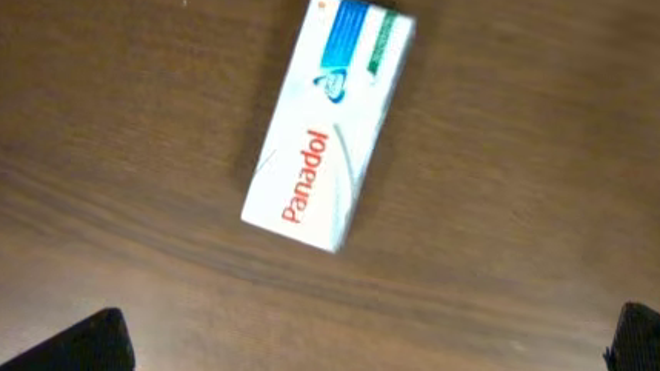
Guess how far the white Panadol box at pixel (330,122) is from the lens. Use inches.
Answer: I'd say 9.7 inches.
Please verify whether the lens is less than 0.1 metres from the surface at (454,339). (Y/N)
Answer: N
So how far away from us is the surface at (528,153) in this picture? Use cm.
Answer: About 25.9 centimetres from the camera.
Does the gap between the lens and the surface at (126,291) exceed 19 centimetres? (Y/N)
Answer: Y
